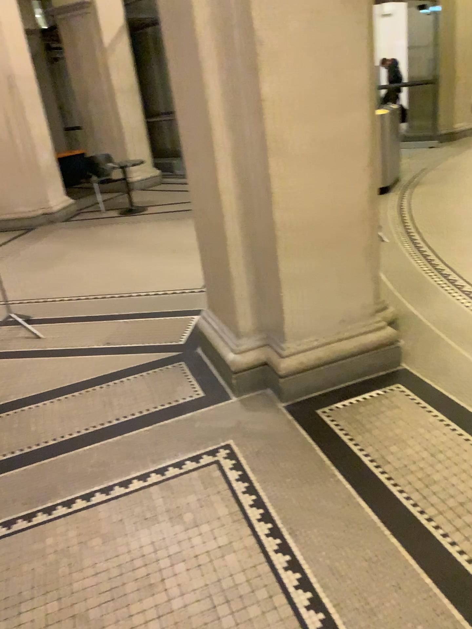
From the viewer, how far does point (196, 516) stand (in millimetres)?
2033

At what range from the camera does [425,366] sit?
279cm

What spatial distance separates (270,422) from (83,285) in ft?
9.45

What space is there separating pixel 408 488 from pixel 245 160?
157 centimetres

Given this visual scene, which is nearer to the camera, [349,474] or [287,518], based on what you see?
[287,518]

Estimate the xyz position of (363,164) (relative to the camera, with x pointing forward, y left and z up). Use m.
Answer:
(2.47, -0.61, 0.68)

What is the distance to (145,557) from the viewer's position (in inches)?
74.0

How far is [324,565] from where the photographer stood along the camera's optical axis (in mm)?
1754

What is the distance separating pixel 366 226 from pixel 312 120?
0.60m

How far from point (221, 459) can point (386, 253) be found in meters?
2.88

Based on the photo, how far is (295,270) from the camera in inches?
101

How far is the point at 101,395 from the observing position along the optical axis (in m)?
3.00

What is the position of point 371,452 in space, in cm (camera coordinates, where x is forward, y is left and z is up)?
(224, -58, -62)

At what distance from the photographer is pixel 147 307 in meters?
4.20

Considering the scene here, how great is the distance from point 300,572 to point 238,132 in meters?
1.82

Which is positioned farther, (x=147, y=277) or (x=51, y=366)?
(x=147, y=277)

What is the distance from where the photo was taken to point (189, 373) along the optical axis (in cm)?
309

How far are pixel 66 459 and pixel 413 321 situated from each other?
85.5 inches

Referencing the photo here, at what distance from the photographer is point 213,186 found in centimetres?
263

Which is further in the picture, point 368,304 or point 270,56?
point 368,304

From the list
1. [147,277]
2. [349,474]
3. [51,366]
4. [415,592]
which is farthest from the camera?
[147,277]

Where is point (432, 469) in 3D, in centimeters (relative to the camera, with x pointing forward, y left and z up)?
(209, -79, -65)

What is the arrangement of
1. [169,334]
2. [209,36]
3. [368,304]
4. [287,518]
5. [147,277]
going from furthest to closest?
[147,277], [169,334], [368,304], [209,36], [287,518]
